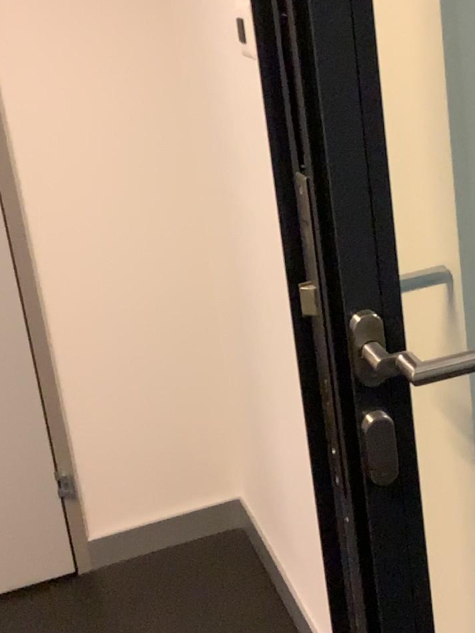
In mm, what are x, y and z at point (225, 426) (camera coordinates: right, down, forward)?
(-27, 267, 2640)

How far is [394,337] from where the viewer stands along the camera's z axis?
958mm

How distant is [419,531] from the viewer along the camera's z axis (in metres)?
1.06

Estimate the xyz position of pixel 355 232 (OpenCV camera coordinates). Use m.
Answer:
(0.10, -0.07, 0.93)

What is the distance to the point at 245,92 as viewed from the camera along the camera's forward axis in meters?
1.98

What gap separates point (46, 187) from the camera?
7.83 ft

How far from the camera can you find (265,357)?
2.05m

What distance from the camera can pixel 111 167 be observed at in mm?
2416

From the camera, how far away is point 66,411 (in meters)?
2.57

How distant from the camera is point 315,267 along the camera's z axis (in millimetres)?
947

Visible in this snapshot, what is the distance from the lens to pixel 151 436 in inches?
104
